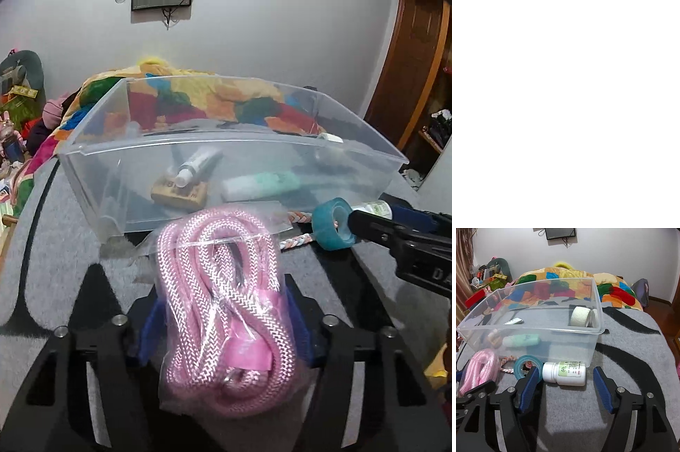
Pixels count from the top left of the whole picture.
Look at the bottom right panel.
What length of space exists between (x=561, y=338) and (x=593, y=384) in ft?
0.240

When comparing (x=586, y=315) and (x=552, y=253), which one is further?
(x=552, y=253)

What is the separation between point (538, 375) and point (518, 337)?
0.159 feet

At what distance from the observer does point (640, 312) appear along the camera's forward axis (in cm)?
22.3

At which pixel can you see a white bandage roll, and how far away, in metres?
(580, 317), 0.164 metres

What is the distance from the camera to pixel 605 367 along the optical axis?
138 mm

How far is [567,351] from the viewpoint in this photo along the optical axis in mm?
117

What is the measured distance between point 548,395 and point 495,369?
0.294 feet

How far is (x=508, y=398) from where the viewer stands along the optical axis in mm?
59

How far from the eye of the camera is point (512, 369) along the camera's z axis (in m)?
0.145

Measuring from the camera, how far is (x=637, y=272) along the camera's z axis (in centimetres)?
118.3

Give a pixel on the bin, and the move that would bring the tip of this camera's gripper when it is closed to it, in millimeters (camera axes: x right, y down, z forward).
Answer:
(550,345), offset (-16, -34, -15)

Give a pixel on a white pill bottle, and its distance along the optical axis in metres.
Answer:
[565, 373], 0.110 metres

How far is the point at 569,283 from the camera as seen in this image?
0.658 feet

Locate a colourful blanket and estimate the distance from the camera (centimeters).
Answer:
[576,274], 68.8 centimeters

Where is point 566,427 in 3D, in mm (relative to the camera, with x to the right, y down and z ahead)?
(-1, 98, 89)

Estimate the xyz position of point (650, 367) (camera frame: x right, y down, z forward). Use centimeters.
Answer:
(12.5, 4.0, 12.2)

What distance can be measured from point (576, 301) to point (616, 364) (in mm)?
163

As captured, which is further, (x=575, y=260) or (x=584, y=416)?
(x=575, y=260)

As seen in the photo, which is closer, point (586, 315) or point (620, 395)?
point (620, 395)

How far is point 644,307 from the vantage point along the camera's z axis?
1.294 meters

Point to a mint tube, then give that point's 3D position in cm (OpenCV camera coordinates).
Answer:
(520,340), at (-5.4, 0.0, 11.4)

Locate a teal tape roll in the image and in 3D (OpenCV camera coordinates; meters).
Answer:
[526, 364], at (-0.053, 0.032, 0.129)
